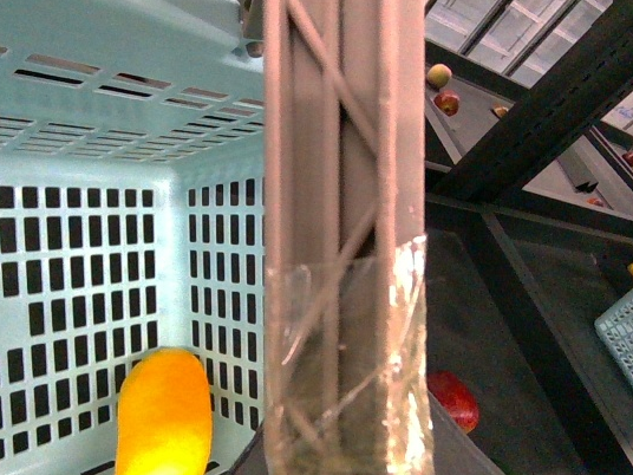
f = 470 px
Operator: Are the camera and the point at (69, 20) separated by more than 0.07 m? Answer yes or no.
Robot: yes
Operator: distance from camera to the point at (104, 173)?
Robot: 31 cm
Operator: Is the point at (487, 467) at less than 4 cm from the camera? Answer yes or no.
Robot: no
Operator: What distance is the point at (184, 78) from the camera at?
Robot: 17 cm
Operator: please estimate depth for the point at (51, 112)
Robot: 20 cm
